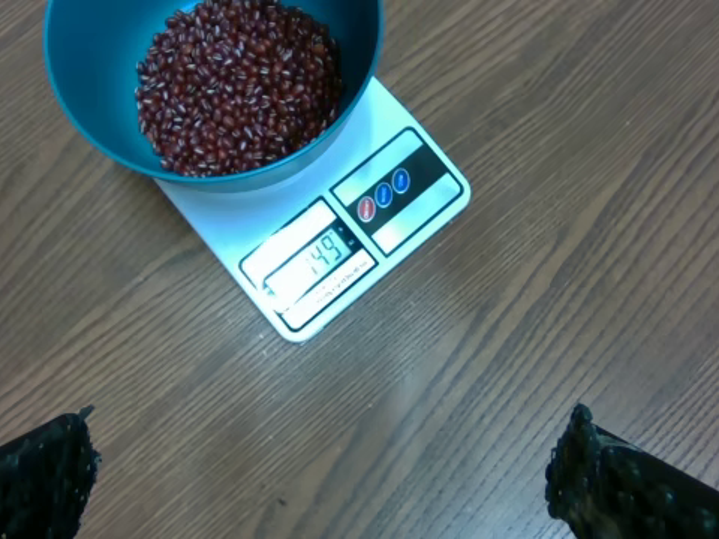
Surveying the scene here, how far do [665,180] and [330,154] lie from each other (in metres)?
0.226

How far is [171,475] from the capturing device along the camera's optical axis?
284 mm

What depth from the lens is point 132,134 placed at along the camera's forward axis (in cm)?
27.1

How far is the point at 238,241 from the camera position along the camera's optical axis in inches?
11.59

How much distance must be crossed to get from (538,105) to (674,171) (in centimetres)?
10.1

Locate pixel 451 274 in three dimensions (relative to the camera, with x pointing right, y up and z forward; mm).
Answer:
(58, -3, 317)

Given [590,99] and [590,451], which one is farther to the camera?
[590,99]

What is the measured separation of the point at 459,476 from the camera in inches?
11.51

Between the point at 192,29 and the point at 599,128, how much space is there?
0.275 meters

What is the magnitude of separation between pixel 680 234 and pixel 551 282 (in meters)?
0.093

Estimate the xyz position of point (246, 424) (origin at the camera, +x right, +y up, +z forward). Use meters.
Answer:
(-0.069, -0.094, 0.292)

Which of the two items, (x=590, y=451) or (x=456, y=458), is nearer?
(x=590, y=451)

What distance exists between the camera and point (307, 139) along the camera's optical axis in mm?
277

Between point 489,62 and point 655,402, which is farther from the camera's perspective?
point 489,62

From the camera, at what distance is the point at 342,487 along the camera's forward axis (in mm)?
288

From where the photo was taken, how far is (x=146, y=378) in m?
0.294

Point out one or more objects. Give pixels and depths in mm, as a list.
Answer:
- white scale (231, 225): 295 mm
- display (316, 262): 297 mm
- beans (238, 83): 271 mm
- blue-marked buttons (384, 193): 307 mm

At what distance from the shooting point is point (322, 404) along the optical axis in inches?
11.67
